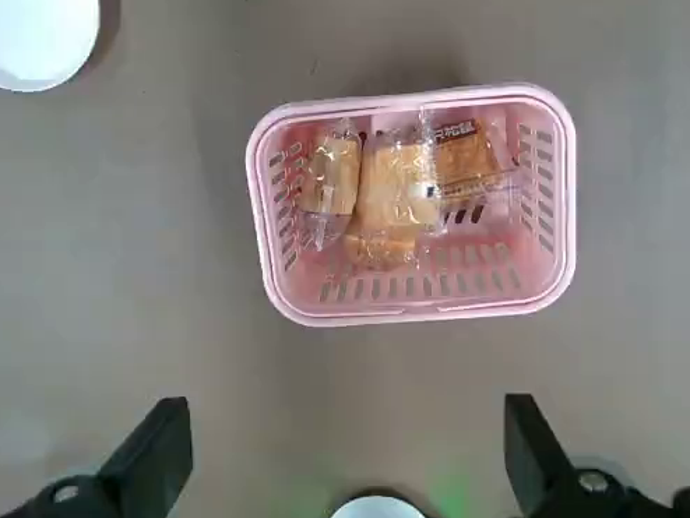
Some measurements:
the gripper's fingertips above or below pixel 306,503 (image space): above
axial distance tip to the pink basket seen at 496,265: 37.4 cm
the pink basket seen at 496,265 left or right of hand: right
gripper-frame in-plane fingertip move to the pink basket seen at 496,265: 12.0 cm to the right; 4.5 cm down
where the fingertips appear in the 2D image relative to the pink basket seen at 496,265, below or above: below
